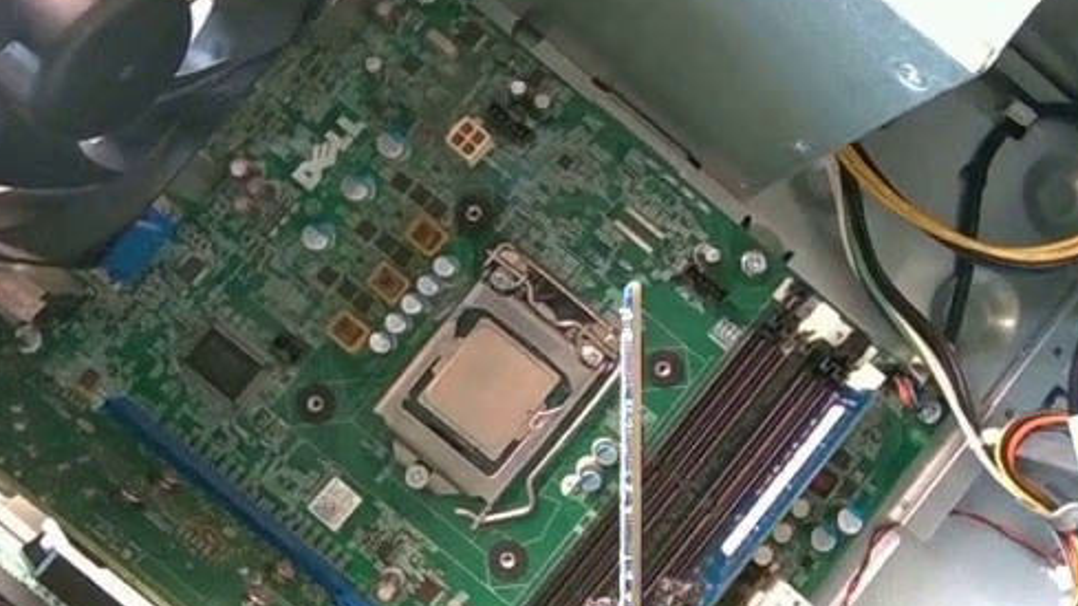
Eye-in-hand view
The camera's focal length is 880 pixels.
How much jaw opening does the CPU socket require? 47 millimetres.
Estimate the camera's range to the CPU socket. 263 millimetres.
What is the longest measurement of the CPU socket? 67 millimetres.
